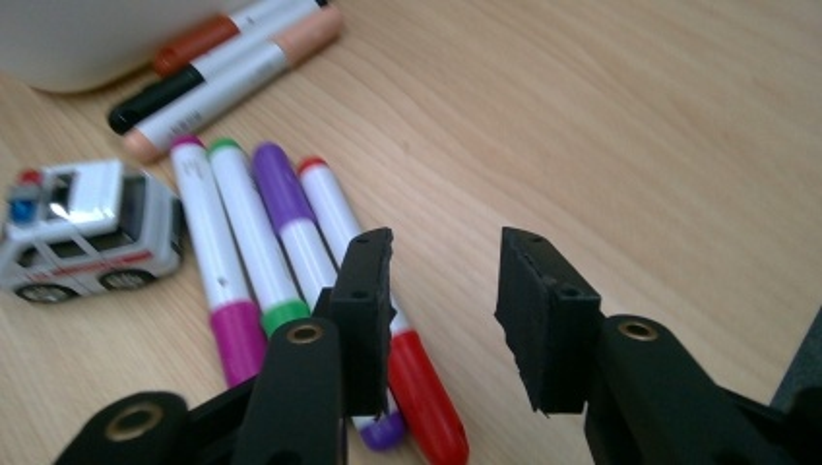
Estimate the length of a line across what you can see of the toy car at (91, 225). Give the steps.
True size ≈ 5.0 cm
Edge pixels: (91, 161), (91, 293)
Size in pixels = 293 - 161 = 132 px
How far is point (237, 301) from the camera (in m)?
0.15
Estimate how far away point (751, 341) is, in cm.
17.0
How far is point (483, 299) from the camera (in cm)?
17.3
